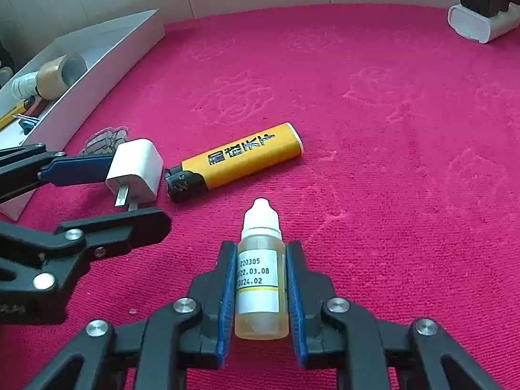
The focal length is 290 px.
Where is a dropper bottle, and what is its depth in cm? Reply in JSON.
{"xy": [261, 280], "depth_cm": 10.3}
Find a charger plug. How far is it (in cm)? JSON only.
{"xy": [135, 170], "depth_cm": 14.8}
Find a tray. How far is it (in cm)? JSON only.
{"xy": [111, 61], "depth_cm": 26.2}
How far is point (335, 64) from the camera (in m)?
0.23
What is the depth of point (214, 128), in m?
0.20
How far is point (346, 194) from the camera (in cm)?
14.6
